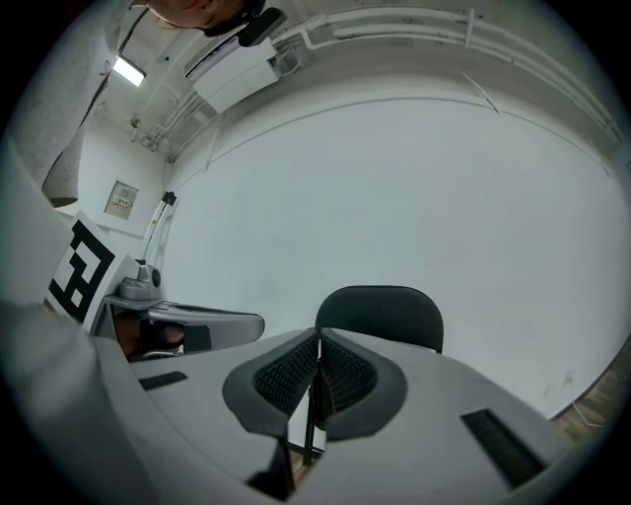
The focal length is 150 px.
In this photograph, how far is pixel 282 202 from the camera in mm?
705

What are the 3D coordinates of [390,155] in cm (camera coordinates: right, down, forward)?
(33.0, -43.7, 55.9)

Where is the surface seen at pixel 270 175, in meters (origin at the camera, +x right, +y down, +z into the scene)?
(-0.270, -0.449, 0.783)

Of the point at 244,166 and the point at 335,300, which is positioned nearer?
the point at 335,300

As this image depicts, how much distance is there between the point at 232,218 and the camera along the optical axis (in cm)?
82.8

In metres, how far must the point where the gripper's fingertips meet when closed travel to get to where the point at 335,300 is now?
0.420

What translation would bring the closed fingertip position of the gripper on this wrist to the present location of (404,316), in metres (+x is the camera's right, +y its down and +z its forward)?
(0.281, 0.146, 0.302)

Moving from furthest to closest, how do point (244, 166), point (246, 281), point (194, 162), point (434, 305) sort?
point (194, 162)
point (244, 166)
point (246, 281)
point (434, 305)

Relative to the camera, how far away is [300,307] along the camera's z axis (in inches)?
22.38

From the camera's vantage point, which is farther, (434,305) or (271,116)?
(271,116)

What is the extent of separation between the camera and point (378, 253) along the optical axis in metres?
0.502

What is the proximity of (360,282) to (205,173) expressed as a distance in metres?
1.677

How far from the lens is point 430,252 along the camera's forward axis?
436mm

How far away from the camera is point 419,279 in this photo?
43.1 cm

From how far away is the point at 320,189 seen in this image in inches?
25.31

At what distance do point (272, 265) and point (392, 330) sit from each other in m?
0.536

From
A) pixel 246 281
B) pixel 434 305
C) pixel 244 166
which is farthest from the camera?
pixel 244 166

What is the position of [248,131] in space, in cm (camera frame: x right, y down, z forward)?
(-60.6, -107.4, 103.7)

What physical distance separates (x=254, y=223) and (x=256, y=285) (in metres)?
0.323

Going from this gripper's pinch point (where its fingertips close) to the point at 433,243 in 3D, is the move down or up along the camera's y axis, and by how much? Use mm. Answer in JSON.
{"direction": "up", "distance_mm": 86}

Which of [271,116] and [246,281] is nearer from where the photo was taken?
[246,281]

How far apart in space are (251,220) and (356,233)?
553 millimetres

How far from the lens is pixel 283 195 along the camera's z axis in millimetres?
713

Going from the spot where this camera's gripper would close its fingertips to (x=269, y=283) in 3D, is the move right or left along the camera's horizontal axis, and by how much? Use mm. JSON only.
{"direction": "left", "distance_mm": 206}

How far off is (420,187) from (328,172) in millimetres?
405

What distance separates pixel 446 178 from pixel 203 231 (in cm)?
145.0

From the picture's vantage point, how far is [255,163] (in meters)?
0.870
